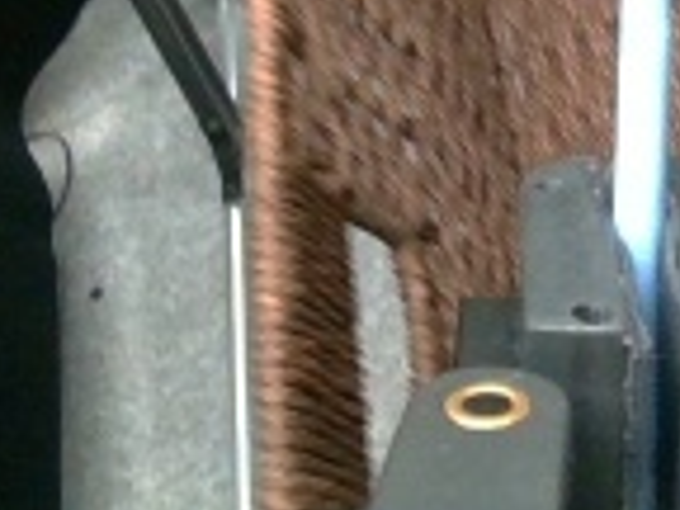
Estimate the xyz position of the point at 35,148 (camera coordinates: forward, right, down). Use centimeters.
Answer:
(141.5, -38.6, -14.1)

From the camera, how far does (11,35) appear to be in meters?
1.28

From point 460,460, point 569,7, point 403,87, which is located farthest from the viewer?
point 569,7

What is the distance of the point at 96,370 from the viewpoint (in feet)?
4.03

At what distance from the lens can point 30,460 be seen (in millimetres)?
1142

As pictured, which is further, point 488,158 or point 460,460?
point 488,158

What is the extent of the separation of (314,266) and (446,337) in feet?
0.15

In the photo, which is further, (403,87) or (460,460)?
(403,87)

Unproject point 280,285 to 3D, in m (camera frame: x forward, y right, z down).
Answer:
(0.178, -0.009, 0.005)

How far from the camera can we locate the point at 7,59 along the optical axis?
1.28 meters

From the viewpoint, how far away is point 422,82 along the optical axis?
0.26m

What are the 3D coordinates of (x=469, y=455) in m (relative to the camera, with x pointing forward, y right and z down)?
(0.068, 0.009, 0.013)

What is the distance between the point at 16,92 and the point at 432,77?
3.761 ft

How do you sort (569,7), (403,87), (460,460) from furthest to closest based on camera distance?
(569,7) > (403,87) > (460,460)

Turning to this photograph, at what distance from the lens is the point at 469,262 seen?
9.63 inches

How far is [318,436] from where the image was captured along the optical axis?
0.17 meters

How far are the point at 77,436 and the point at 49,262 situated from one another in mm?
215

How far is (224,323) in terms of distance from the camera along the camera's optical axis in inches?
45.36

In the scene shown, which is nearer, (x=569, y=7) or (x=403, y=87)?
(x=403, y=87)

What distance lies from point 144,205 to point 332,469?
113.5 cm

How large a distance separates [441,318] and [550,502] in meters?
0.16

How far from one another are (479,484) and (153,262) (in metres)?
1.19

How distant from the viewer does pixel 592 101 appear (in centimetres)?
28.9
